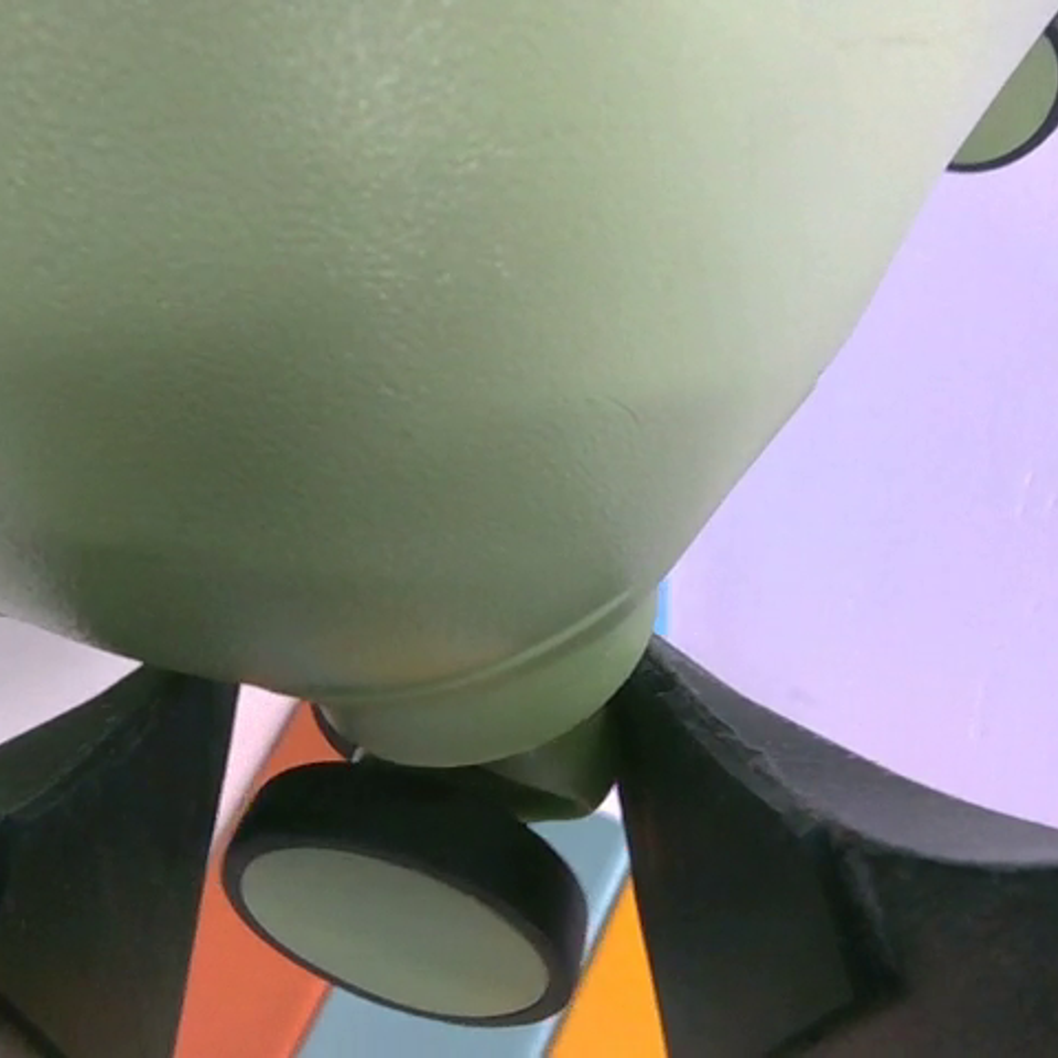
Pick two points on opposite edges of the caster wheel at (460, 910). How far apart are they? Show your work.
Real size ≈ 4.7 cm
Edges: (239, 828), (582, 955)
Size in the image = sqrt((582 - 239)^2 + (955 - 828)^2) = 366 px
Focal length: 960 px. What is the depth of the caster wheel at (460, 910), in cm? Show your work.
Distance from the camera = focal length * real size / size in the image = 960 * 4.7 / 366 = 12.3 cm
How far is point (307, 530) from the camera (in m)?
0.08
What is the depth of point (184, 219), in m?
0.06
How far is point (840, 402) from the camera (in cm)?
52.2
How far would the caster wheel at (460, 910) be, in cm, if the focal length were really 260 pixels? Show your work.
Distance from the camera = focal length * real size / size in the image = 260 * 4.7 / 366 = 3.3 cm
